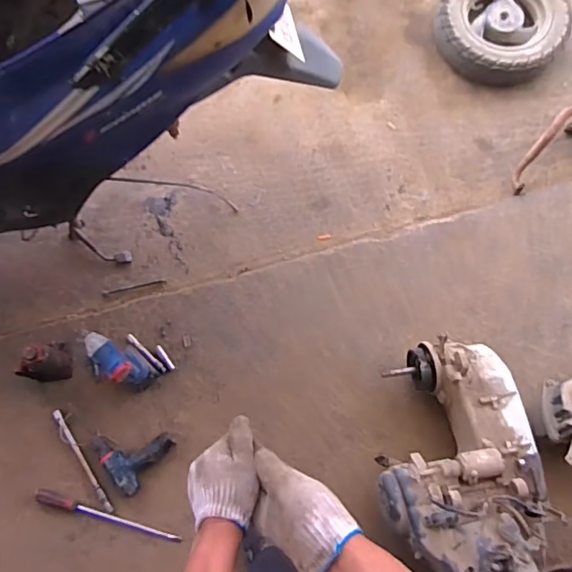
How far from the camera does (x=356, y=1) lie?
1.80 meters

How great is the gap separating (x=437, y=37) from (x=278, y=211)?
0.78m

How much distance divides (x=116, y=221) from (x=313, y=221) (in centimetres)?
60.7

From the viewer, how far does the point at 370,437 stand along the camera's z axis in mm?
1372

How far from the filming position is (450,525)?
1.10 metres

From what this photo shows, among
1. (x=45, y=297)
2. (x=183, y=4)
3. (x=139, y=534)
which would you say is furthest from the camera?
(x=45, y=297)

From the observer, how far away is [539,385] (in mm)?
1432

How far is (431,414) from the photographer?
1.39 metres

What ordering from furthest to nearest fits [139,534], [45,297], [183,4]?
[45,297] > [139,534] > [183,4]

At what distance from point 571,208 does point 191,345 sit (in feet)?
3.91

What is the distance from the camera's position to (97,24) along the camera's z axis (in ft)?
2.84

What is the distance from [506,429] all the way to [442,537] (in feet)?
0.95

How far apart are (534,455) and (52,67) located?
1283 millimetres

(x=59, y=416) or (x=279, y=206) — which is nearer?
(x=59, y=416)

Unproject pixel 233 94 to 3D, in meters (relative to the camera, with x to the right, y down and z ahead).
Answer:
(-0.177, -0.638, 1.731)

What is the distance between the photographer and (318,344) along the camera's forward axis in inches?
57.76

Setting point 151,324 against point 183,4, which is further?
point 151,324

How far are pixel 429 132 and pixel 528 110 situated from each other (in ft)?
1.09

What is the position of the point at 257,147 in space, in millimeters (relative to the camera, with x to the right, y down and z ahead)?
(-93, -440, 1659)

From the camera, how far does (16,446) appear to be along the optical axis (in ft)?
4.47

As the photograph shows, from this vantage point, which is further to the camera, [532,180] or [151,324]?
[532,180]

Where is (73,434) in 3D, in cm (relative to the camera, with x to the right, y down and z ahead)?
(-58.0, 40.6, 137.6)

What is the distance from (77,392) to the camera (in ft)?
4.67
